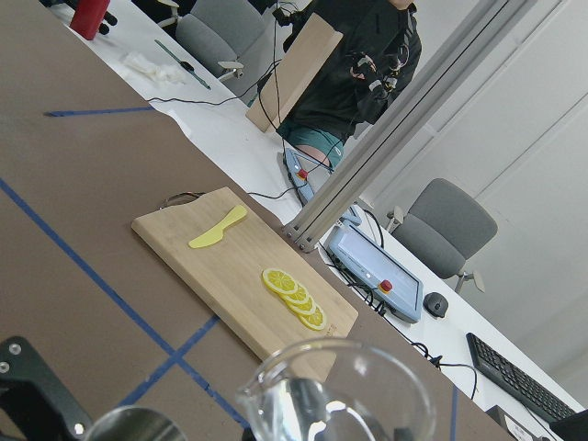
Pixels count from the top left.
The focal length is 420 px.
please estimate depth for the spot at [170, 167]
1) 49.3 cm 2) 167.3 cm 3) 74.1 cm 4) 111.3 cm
3)
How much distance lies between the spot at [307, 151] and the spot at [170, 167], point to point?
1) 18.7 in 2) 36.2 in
2)
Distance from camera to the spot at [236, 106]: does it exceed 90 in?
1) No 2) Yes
1)
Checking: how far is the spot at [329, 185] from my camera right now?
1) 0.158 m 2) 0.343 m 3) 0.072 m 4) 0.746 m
4)
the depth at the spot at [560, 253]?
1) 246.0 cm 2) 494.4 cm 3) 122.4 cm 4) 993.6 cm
1)
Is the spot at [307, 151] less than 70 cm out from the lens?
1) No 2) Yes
1)
